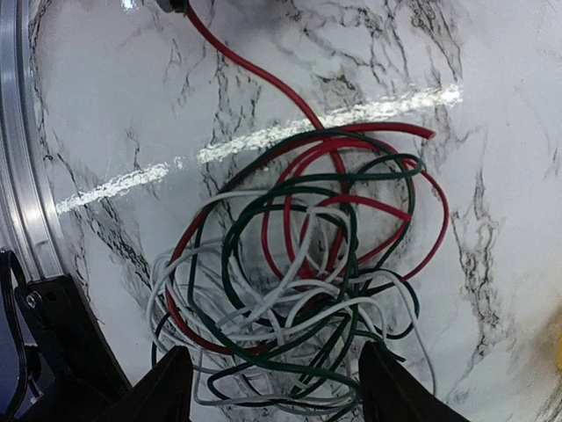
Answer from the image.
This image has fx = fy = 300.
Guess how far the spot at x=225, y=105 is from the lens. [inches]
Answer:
Around 4.7 in.
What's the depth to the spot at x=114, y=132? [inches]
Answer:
Around 5.0 in.
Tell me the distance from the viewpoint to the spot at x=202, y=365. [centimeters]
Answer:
Around 14.5 cm.
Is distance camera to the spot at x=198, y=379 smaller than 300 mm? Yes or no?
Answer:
Yes.
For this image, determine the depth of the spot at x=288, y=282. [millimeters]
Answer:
Around 116 mm.
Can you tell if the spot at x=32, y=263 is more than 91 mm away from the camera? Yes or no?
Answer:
Yes.
